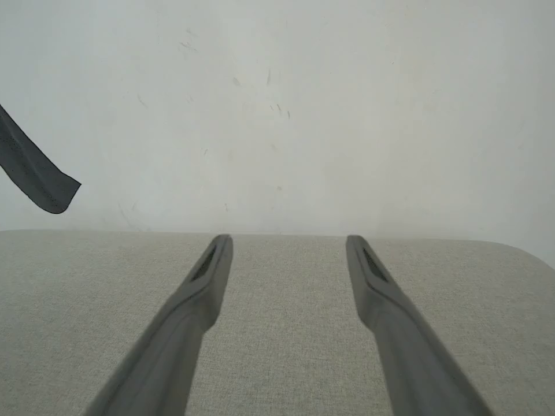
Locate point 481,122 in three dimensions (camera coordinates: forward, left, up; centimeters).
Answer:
(48.6, -36.3, 15.3)

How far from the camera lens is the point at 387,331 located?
71 millimetres

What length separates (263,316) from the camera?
296mm

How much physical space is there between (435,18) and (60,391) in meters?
0.66

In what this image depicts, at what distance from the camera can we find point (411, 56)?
18.26 inches

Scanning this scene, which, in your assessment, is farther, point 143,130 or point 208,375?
point 143,130

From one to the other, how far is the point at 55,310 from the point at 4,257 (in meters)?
0.23

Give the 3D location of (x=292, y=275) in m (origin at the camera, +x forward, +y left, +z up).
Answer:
(0.365, -0.019, -0.087)

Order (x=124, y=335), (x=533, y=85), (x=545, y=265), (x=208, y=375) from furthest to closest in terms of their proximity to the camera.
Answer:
(x=533, y=85), (x=545, y=265), (x=124, y=335), (x=208, y=375)

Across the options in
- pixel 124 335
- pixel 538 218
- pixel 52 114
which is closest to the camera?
pixel 124 335

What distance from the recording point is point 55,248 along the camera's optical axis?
47.7 centimetres

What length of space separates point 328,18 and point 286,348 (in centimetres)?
49.2

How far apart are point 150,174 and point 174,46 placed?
26.8 centimetres

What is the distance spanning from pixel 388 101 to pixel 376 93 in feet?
0.08

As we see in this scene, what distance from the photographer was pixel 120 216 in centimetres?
70.2

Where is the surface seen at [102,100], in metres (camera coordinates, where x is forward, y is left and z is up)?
(0.584, 0.356, 0.219)

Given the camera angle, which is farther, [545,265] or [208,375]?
[545,265]

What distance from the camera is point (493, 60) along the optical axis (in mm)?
445

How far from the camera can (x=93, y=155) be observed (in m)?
0.64

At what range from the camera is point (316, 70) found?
1.630 feet

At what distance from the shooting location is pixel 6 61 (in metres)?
0.58

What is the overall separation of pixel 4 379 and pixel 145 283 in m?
0.15
